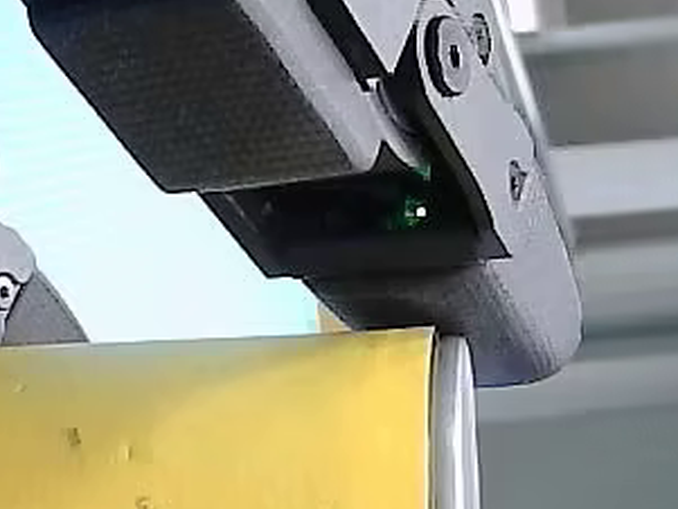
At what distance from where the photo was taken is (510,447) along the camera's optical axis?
2.27 metres

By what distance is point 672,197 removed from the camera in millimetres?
2476

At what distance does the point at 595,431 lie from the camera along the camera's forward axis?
223.3 cm

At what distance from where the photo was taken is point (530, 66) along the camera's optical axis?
251.6 centimetres

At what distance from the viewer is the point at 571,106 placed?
2.52 meters

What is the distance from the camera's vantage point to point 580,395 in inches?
62.33

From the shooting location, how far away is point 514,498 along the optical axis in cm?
227.5

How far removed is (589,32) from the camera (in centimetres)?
245.7

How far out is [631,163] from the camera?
98.13 inches

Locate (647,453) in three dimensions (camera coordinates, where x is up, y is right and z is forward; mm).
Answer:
(-291, 457, 2211)
